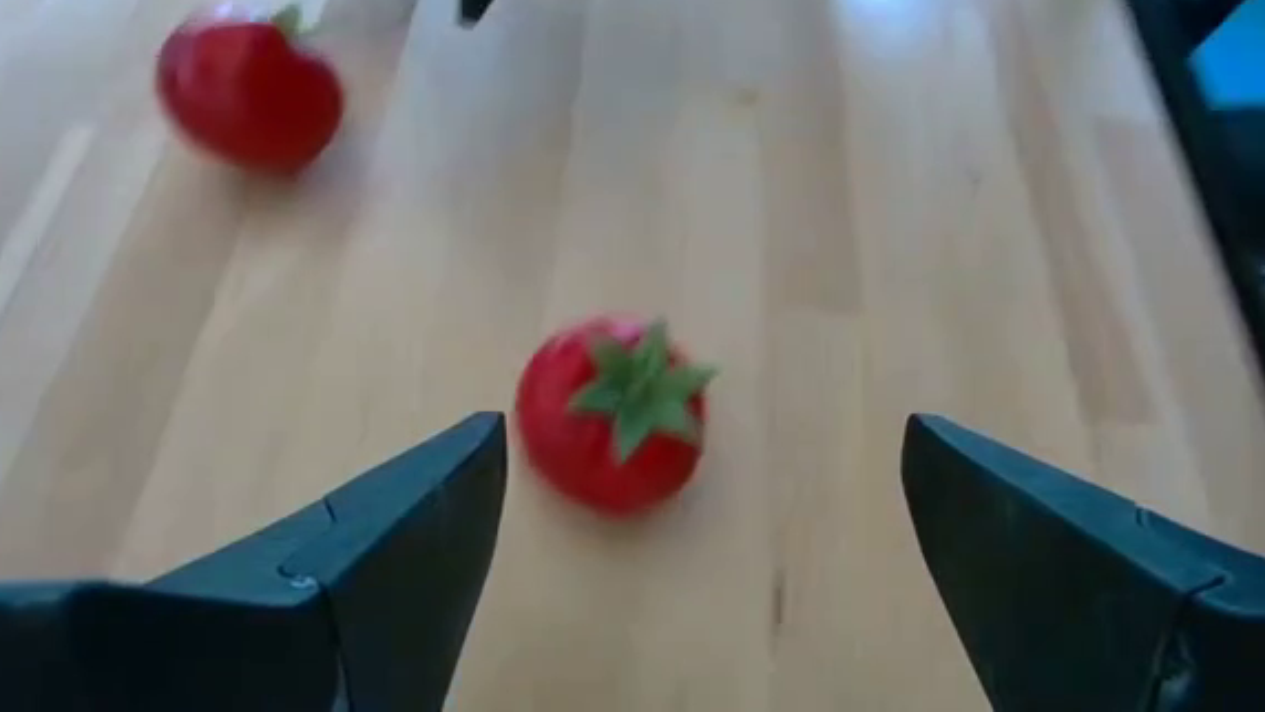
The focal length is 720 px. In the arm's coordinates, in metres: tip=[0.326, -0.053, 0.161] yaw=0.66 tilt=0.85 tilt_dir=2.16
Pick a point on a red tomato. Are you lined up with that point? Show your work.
Red tomato: at (611, 419)
Where the gripper would land if it went straight down: (640, 601)
Error right in the picture ~ -0.013 m
Error up in the picture ~ 0.050 m
Picture right, in the arm's axes = (cos(yaw), sin(yaw)) = (cos(0.66), sin(0.66)) = (0.790, 0.613)
Picture up, in the arm's axes = (-sin(yaw), cos(yaw)) = (-0.613, 0.790)
Move = error right * picture right + error up * picture up = -0.013 * (0.790, 0.613) + 0.050 * (-0.613, 0.790) = (-0.041, 0.032) m
New position = tip + move = (0.326, -0.053) + (-0.041, 0.032) = (0.285, -0.021) m
Distance to move = sqrt((-0.041)**2 + 0.032**2) = 0.052 m
Lined up (within 0.02 m)? 0.052 >= 0.02, so no
